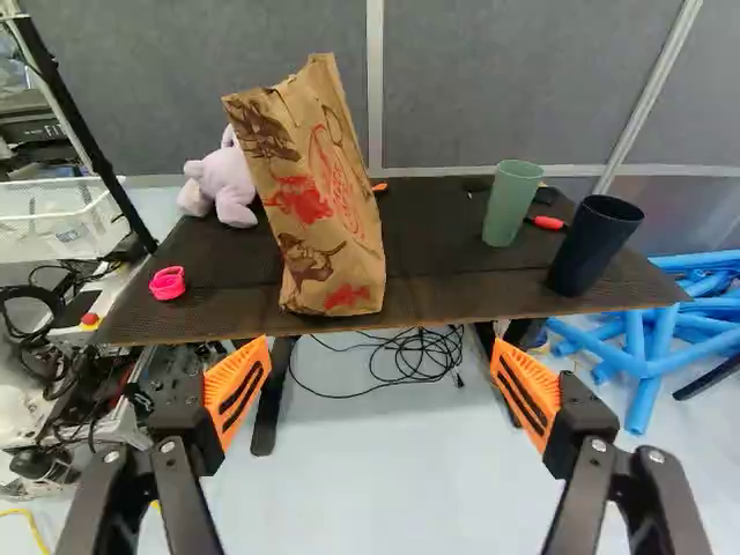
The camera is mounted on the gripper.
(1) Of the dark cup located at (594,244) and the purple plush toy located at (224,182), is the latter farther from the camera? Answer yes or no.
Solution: Yes.
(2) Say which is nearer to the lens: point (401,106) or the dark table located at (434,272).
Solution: dark table located at (434,272)
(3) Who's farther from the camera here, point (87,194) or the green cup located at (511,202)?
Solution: point (87,194)
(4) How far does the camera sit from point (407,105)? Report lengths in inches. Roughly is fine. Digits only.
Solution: 33
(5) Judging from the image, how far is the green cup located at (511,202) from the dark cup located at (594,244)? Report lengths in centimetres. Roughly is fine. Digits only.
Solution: 17
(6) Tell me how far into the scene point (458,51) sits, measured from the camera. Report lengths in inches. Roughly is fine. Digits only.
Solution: 30
